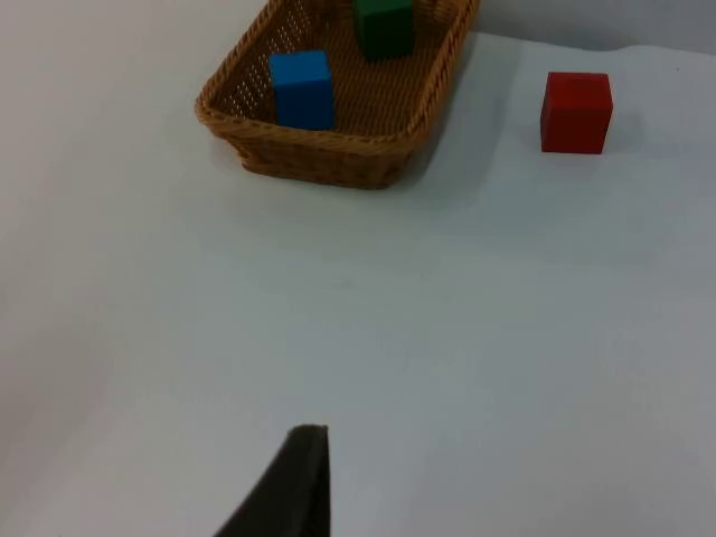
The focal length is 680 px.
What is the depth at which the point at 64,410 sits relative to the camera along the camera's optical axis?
453 mm

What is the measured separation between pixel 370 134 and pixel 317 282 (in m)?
0.167

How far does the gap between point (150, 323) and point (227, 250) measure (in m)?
0.086

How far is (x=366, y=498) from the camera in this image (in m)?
0.403

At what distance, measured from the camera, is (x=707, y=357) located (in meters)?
0.454

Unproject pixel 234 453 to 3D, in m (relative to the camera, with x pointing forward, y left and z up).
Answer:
(0.426, 0.076, -0.103)

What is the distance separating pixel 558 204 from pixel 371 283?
0.172 m

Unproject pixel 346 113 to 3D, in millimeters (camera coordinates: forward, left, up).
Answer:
(632, 10, 162)

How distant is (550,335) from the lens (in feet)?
1.549

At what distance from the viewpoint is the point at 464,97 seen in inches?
25.91

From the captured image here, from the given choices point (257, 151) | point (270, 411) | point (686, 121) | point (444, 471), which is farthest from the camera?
point (686, 121)

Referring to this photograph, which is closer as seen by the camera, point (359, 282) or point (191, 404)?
point (191, 404)

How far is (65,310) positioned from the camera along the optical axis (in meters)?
0.509

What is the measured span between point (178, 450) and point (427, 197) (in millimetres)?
284

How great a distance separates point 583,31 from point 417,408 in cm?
48.2

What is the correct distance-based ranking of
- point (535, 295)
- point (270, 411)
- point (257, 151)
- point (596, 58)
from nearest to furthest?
point (270, 411), point (535, 295), point (257, 151), point (596, 58)

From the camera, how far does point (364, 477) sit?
1.348ft

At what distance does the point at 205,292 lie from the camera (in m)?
0.514

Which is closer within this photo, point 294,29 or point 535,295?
point 535,295

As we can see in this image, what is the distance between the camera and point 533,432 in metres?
0.425

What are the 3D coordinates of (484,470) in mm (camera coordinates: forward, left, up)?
(410, -77, -109)

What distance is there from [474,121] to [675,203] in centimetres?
18.9

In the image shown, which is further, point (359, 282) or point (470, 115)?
point (470, 115)
